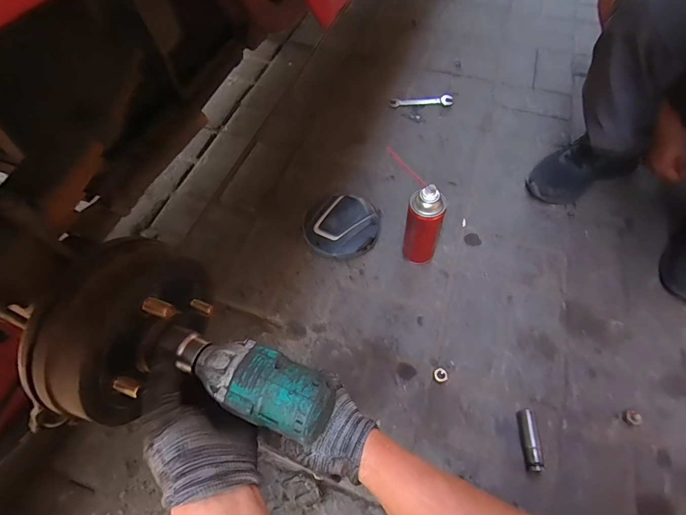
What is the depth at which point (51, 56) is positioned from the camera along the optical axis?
34.3cm

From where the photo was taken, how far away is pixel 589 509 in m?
0.496

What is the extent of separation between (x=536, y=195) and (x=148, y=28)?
71.5 cm

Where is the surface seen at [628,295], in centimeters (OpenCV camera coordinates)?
(51.3, 6.8, 67.1)

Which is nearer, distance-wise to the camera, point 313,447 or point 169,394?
point 169,394

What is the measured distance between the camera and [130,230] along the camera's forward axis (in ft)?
2.409

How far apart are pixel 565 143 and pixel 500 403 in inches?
24.30

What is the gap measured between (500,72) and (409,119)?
0.999 feet

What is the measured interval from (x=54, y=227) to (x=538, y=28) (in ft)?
4.424

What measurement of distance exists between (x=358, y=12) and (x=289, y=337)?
0.998 m

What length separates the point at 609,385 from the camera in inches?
22.79

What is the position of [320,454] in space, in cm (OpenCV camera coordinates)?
(-1.9, 17.0, 32.3)

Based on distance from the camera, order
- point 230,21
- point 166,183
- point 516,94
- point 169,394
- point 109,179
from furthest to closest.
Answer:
point 516,94 > point 166,183 > point 230,21 > point 109,179 > point 169,394

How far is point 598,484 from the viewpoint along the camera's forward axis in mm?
512

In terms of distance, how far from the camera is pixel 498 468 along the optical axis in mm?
529

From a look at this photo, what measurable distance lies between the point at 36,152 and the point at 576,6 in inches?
57.53

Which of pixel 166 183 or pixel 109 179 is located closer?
pixel 109 179

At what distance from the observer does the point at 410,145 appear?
2.808ft

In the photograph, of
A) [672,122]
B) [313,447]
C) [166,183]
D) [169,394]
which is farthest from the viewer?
[166,183]

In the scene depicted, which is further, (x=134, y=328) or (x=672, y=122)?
(x=672, y=122)

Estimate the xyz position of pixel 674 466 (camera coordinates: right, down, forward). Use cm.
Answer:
(46.3, 29.2, 52.2)

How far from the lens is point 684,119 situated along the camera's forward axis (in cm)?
62.4

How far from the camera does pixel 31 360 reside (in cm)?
28.7
